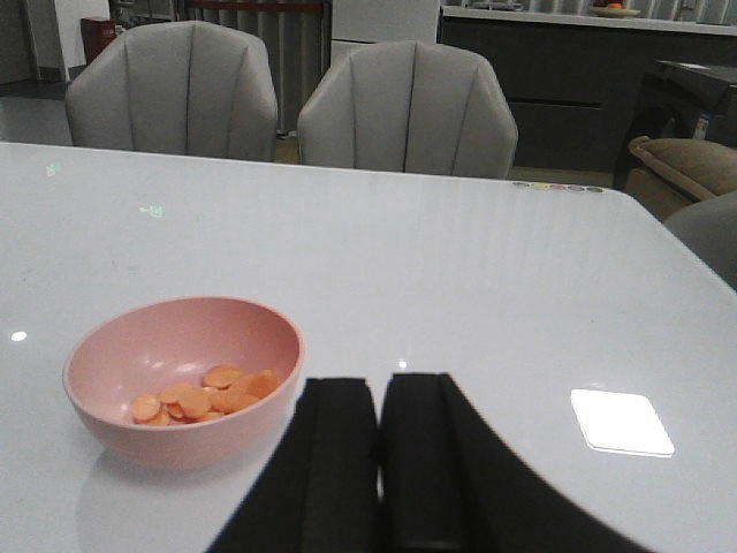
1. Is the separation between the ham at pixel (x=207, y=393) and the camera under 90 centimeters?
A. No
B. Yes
B.
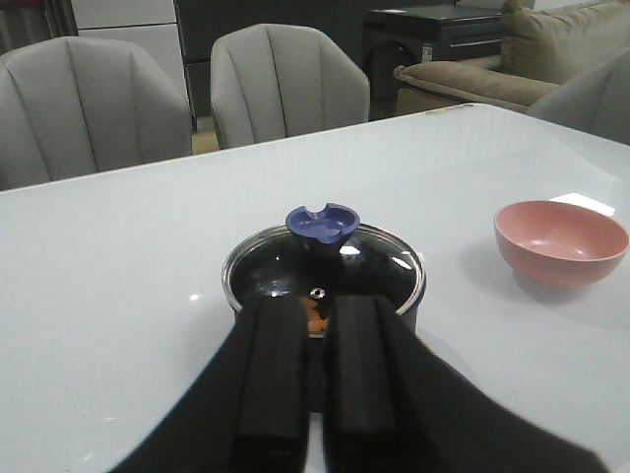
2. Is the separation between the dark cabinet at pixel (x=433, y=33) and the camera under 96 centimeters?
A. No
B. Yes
A.
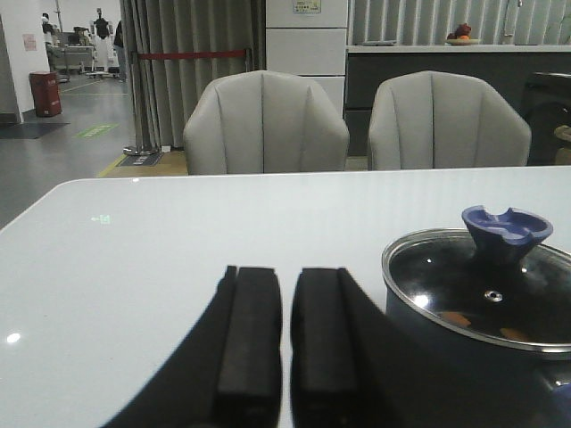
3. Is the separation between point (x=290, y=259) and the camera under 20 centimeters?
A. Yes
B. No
B.
